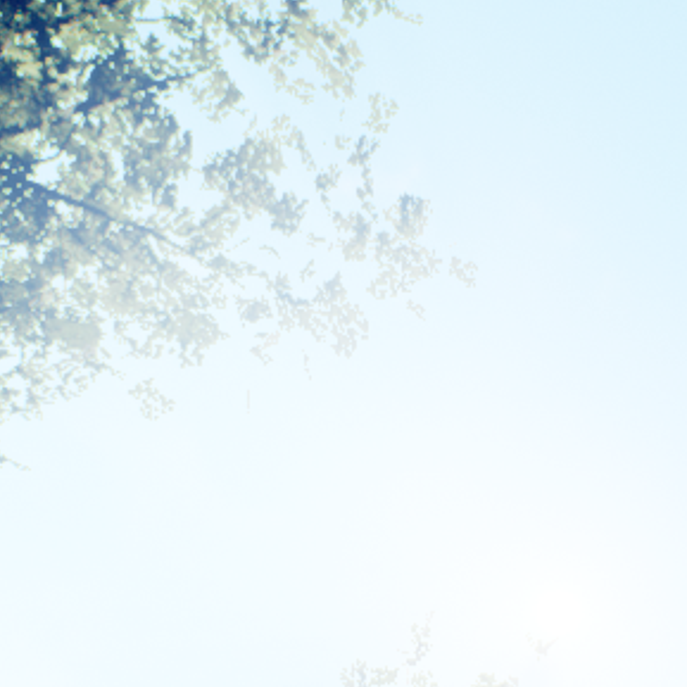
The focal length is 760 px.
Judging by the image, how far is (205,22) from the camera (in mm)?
16794

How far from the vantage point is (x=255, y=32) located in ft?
58.4

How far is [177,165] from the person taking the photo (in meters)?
18.9

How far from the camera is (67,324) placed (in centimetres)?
1748

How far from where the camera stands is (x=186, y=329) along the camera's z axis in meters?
16.9

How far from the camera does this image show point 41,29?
16927mm
